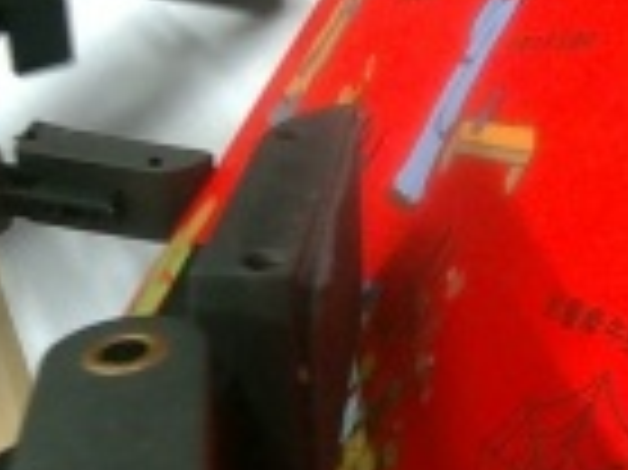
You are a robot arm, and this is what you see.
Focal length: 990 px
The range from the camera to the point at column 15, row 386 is 29 cm.
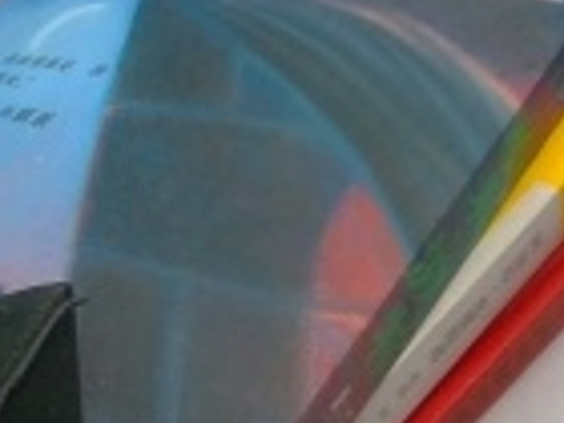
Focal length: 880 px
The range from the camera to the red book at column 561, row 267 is 17 cm.
